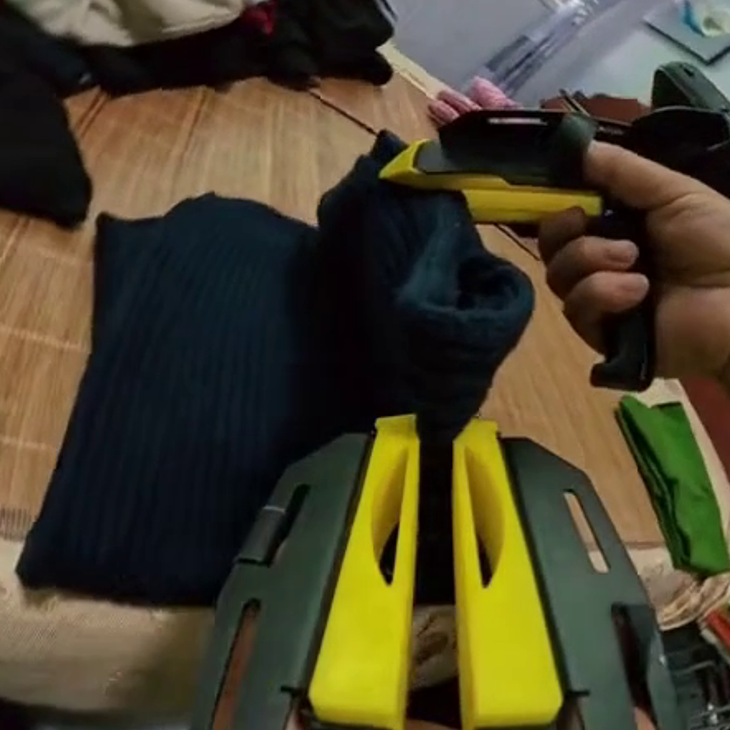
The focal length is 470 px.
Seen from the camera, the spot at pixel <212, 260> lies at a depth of 384 millimeters.
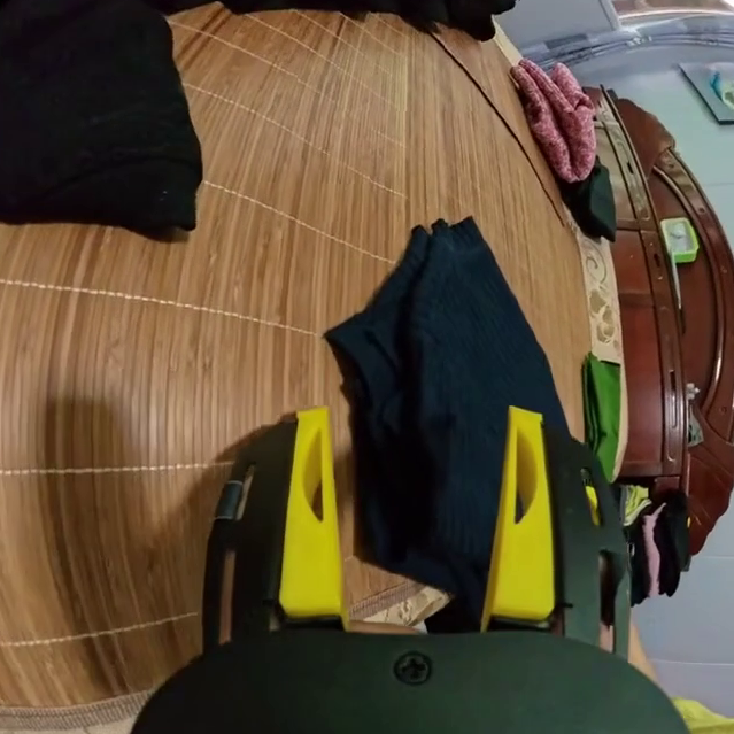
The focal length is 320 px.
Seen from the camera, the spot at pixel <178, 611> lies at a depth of 121 millimeters.
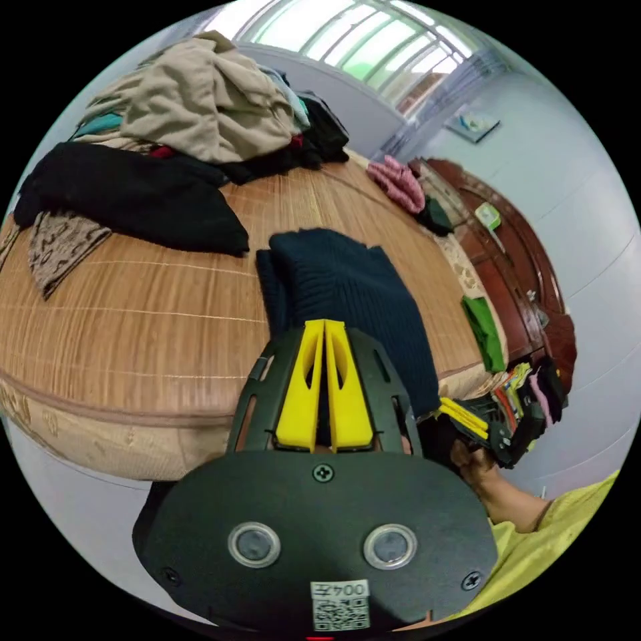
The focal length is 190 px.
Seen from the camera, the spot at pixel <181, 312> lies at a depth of 201 millimeters.
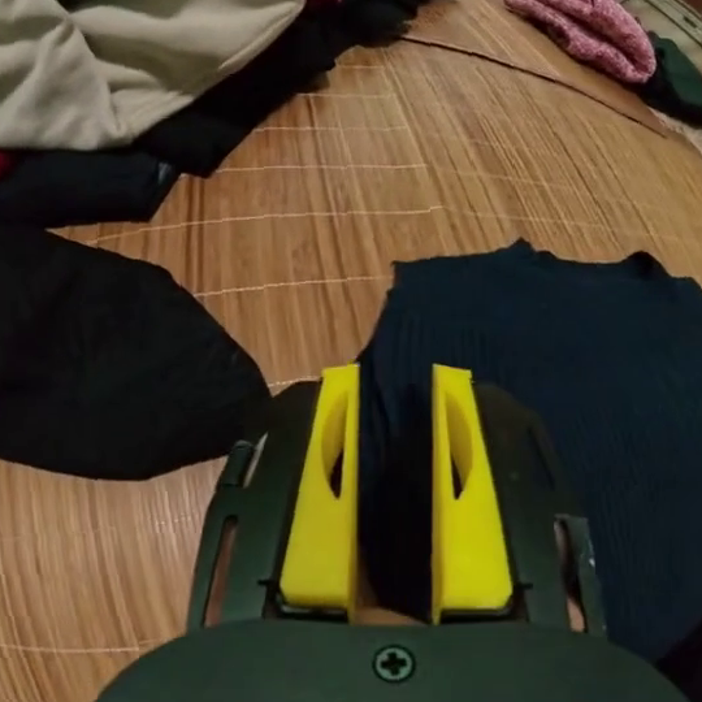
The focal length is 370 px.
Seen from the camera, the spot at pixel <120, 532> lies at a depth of 195 millimeters.
